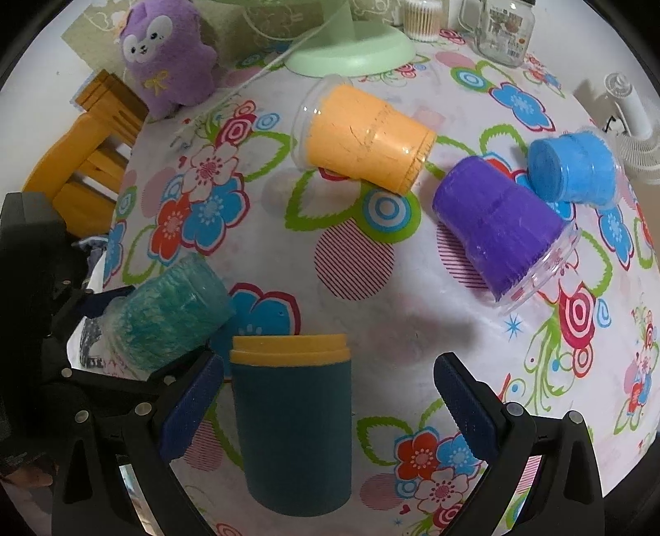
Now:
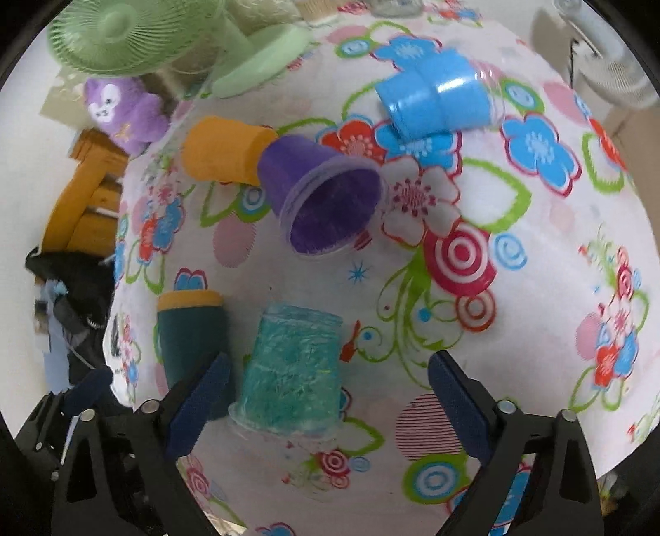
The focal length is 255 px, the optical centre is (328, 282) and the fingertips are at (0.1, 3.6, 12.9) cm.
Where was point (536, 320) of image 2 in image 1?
[609, 366]
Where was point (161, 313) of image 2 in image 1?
[253, 369]
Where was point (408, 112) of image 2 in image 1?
[571, 180]
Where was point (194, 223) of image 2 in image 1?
[273, 221]
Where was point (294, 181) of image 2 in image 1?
[541, 230]
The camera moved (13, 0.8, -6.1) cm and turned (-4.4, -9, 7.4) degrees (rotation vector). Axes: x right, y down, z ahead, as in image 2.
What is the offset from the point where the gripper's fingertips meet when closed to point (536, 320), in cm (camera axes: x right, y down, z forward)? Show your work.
Match in image 1: (609, 366)
Lens distortion: too large to triangulate
Estimated depth: about 13.0 cm
Right of the camera: about 14.4 cm
Down from the camera: about 2.7 cm
Offset = (right, down, depth) - fingertips = (14.4, 2.7, 13.0) - (0.1, 3.6, 12.9) = (14.3, -0.9, 0.1) cm
Is that point where the fingertips would close? no
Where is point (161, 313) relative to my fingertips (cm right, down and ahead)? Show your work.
Match in image 1: (253, 369)
Lens distortion: too large to triangulate
Estimated depth: about 17.7 cm
Right of the camera: about -13.8 cm
Down from the camera: about 2.6 cm
Offset = (right, down, depth) - fingertips = (-13.8, 2.6, 17.7) - (0.1, 3.6, 12.9) = (-13.9, -1.0, 4.8) cm
Is that point where the fingertips would close? no
